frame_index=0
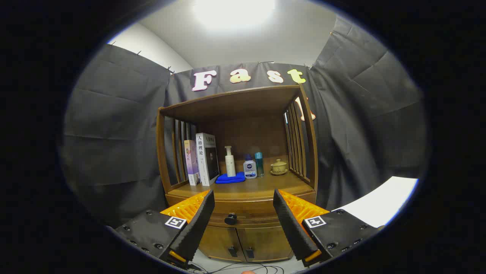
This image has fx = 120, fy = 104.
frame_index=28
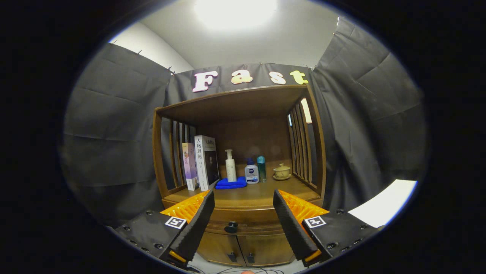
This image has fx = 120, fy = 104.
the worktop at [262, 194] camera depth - 15.7 inches
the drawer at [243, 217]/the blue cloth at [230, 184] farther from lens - The blue cloth
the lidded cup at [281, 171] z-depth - 20.7 inches
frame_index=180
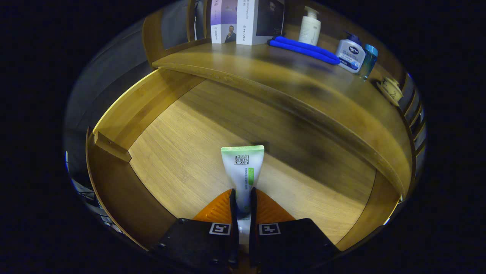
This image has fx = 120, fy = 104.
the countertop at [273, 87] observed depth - 3.2 inches
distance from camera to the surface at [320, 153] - 6.9 inches
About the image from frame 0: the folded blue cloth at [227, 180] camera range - 21.1 inches
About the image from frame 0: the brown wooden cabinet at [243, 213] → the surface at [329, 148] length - 41.9 inches
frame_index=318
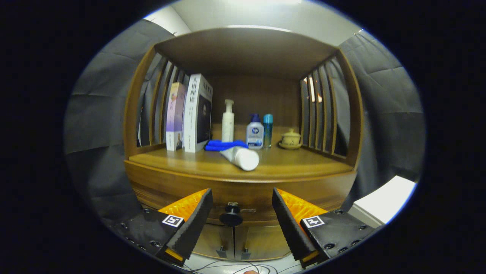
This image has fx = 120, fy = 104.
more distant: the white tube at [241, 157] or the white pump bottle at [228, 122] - The white pump bottle
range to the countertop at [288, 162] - 11.0 inches
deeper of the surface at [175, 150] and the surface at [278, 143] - The surface at [278, 143]
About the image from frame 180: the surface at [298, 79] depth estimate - 3.5 inches
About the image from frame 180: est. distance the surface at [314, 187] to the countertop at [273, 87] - 6.2 inches
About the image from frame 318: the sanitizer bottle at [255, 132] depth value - 16.5 inches
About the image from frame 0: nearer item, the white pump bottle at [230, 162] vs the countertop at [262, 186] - The countertop
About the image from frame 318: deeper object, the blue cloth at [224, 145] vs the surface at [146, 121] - The surface at [146, 121]
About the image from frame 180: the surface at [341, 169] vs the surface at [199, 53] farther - The surface at [341, 169]
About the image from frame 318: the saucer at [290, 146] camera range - 16.9 inches
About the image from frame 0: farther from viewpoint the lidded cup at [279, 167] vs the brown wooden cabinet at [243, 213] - The lidded cup
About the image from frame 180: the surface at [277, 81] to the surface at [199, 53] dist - 6.1 inches
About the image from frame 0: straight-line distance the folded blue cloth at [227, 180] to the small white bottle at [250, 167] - 4.9 inches
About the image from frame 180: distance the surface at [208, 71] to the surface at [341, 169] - 9.5 inches
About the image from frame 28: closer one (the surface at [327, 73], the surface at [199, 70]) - The surface at [327, 73]
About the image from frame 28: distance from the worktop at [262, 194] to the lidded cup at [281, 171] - 6.9 inches
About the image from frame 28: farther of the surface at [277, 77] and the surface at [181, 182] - The surface at [277, 77]
